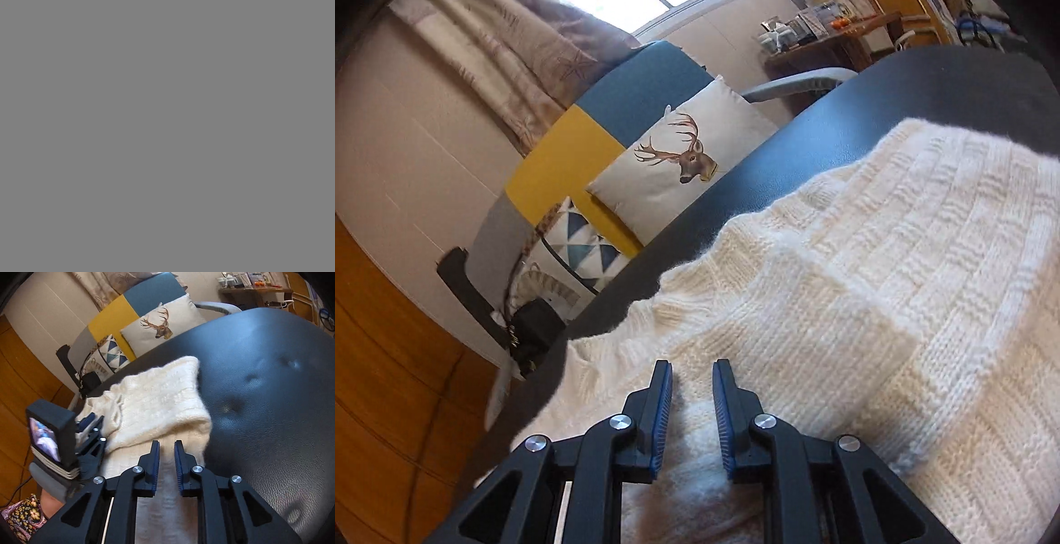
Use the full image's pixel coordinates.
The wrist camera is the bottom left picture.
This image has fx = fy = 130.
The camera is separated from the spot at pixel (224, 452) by 0.117 m.
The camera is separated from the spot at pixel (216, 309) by 0.442 m.
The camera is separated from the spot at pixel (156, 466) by 0.089 m.
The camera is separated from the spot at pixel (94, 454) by 0.168 m.
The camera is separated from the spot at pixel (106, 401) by 0.293 m.
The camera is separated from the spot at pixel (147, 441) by 0.157 m.
